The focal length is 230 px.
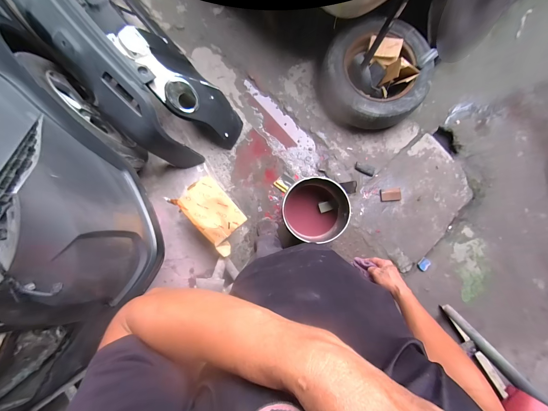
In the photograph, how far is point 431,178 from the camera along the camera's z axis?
1.34 metres

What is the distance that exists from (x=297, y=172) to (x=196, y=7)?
1.21m

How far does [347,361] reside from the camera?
6.31 inches

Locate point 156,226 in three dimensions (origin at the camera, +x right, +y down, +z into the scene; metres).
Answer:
(-0.497, 0.087, 0.981)

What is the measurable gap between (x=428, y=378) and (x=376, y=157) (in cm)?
133.1

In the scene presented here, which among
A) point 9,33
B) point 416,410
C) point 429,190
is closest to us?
point 416,410

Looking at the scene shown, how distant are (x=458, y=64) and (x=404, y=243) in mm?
1086

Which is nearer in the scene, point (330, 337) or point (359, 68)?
point (330, 337)

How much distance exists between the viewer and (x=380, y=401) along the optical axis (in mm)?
140

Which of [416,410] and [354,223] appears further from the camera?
[354,223]

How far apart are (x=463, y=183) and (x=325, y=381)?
1613 mm

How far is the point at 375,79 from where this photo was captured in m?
1.30

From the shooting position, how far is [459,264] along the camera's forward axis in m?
1.35

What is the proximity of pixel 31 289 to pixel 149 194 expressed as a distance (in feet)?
3.09

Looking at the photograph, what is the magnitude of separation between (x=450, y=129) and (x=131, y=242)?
180.9 centimetres

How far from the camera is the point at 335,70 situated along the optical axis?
1251 millimetres

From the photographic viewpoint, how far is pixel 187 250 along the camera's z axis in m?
1.40

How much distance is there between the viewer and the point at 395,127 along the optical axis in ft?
4.52

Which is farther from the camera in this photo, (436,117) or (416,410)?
(436,117)

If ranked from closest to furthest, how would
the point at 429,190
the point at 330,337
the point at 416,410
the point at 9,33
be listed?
the point at 416,410, the point at 330,337, the point at 9,33, the point at 429,190

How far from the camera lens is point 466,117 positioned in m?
1.41

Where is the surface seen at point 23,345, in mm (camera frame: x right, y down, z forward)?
(-994, 554, 922)

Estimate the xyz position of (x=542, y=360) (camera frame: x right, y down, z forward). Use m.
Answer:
(1.394, 0.808, 1.210)
